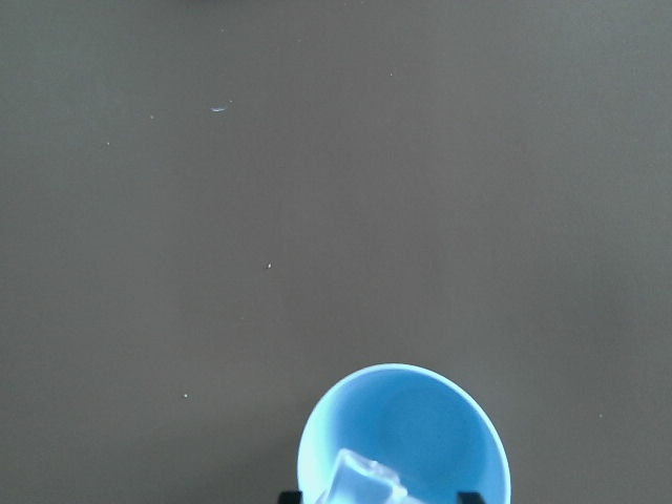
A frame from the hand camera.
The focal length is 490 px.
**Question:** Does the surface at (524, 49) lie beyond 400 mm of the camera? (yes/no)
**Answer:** No.

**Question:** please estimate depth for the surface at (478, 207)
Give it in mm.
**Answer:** 263 mm.

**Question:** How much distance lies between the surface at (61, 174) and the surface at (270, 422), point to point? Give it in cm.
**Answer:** 23.2 cm.

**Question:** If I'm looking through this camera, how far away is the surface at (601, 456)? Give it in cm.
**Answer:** 22.7 cm.

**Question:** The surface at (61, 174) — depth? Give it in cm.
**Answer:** 34.8 cm.

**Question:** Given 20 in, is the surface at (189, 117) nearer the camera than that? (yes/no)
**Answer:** Yes.

